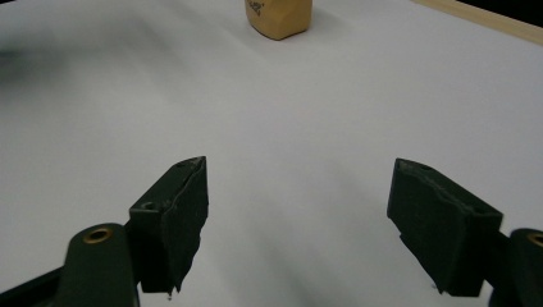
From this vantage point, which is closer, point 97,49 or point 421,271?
point 421,271

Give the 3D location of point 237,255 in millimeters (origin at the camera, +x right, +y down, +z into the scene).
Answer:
(-21, 63, 171)

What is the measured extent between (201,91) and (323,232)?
17.9cm

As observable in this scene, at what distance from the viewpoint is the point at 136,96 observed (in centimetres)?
27.5

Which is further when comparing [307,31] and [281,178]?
[307,31]

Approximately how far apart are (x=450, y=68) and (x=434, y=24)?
9.0cm

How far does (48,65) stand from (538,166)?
477mm

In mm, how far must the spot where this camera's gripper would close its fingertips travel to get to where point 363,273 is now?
89

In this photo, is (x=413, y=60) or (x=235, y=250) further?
(x=413, y=60)

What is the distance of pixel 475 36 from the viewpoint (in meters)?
0.309

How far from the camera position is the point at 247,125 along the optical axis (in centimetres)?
23.9

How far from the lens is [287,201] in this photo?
19.1 centimetres

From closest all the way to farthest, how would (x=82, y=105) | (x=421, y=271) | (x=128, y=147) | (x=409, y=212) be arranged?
1. (x=409, y=212)
2. (x=421, y=271)
3. (x=128, y=147)
4. (x=82, y=105)

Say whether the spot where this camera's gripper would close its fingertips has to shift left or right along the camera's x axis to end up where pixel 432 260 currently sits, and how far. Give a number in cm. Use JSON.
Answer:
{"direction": "right", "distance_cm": 3.8}

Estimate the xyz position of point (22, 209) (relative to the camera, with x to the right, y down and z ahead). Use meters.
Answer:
(-0.181, 0.041, 0.201)

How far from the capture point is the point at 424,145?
0.214 meters

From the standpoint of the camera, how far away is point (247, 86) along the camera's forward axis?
0.274 meters

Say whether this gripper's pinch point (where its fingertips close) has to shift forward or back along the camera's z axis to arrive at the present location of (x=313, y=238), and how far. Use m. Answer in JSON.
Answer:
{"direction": "forward", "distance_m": 0.062}

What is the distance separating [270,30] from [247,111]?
0.125 metres

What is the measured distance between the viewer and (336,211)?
184 millimetres

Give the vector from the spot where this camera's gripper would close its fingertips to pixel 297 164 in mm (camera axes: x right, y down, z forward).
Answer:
(11, 2, 98)

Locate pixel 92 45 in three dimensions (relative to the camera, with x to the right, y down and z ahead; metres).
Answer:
(-0.222, -0.135, 0.344)

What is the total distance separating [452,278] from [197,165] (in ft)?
0.264

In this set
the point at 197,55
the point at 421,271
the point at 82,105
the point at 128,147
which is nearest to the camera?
the point at 421,271

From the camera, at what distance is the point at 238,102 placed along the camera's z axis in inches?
10.20

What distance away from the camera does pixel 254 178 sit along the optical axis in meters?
0.205

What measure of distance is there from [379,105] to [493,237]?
0.192m
